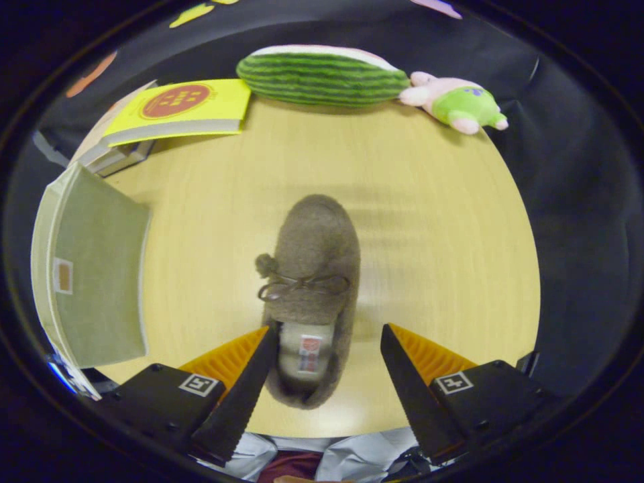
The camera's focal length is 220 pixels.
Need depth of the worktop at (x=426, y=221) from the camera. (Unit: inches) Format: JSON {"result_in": 10.7}
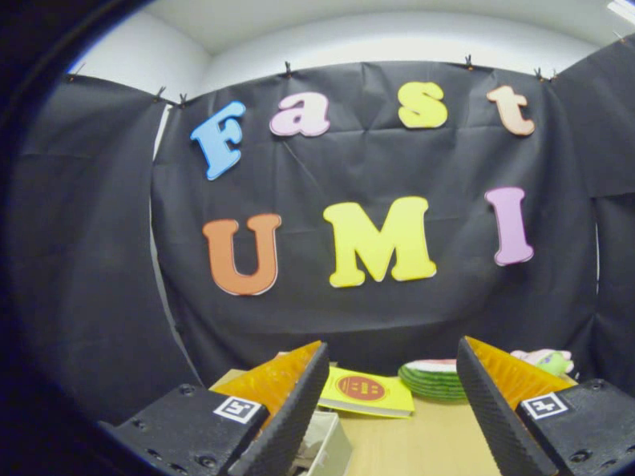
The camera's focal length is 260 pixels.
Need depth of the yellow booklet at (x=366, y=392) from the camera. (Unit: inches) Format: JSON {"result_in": 22.8}
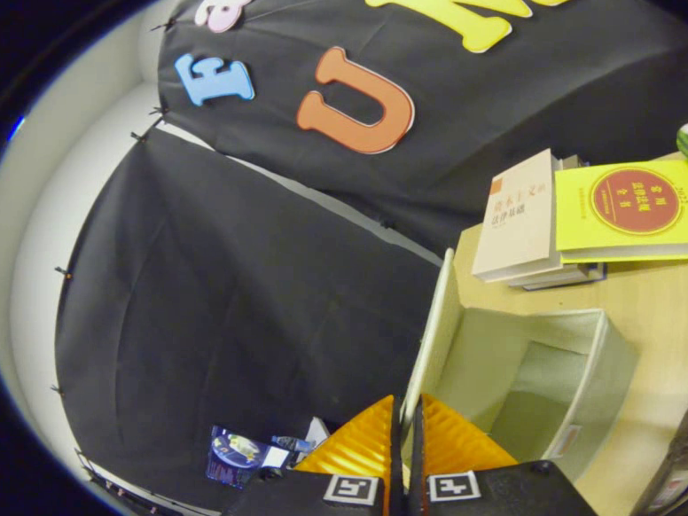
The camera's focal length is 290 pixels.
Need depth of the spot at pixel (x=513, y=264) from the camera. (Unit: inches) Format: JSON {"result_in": 15.1}
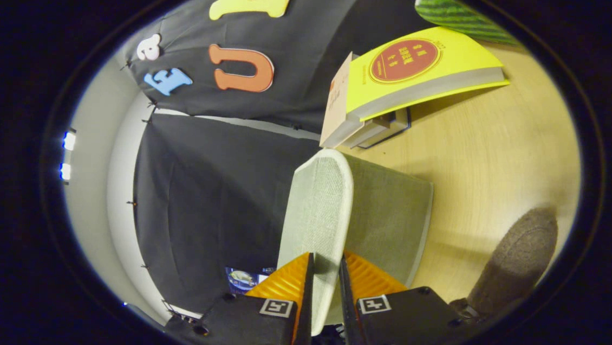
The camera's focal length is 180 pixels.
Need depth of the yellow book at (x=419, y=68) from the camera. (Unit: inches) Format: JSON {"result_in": 6.5}
